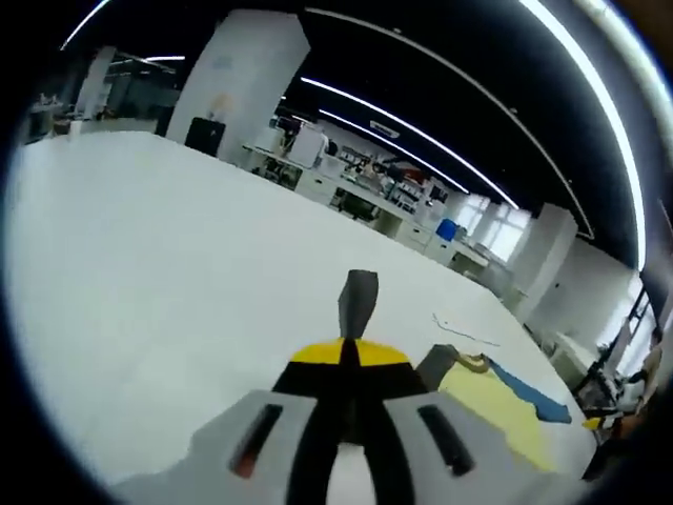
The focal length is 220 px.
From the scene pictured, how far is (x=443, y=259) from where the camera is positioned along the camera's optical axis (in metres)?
2.519

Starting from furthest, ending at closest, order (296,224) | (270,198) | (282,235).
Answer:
(270,198), (296,224), (282,235)

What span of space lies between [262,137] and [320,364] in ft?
8.147

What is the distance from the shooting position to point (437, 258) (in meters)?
2.513

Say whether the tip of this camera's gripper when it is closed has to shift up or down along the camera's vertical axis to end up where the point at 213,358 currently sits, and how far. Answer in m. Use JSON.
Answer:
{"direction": "down", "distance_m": 0.062}

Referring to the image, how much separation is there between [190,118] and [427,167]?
583.9 centimetres

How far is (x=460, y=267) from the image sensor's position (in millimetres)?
3175

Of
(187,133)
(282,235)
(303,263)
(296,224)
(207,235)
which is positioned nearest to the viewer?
(207,235)

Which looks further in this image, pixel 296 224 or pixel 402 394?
pixel 296 224

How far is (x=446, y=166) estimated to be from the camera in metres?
5.709

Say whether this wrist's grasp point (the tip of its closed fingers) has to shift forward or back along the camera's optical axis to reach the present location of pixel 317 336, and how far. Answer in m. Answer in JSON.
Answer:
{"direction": "forward", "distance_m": 0.158}

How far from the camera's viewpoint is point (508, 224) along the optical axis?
16.042 feet

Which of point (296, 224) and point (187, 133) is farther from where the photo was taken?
point (187, 133)

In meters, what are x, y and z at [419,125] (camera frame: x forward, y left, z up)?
(4.481, -1.688, 2.843)

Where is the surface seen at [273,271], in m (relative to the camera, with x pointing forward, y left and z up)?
(0.367, 0.126, -0.043)

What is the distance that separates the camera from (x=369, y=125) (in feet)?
17.792

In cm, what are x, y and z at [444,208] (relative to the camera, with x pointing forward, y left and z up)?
(250.8, -118.4, 46.4)

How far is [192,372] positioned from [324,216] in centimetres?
72.2

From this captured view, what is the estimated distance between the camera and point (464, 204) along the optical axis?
6.089m

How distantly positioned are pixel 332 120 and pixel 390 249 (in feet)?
18.952

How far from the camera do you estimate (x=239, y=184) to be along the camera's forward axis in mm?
705

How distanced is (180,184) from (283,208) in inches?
13.40

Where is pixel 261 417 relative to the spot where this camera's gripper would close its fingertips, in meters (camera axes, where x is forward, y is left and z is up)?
(-0.074, 0.024, -0.003)

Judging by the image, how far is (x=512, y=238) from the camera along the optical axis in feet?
15.016

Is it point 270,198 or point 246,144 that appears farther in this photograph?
point 246,144

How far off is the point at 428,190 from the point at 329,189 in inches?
164.81

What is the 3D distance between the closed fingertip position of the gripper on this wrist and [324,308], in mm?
228
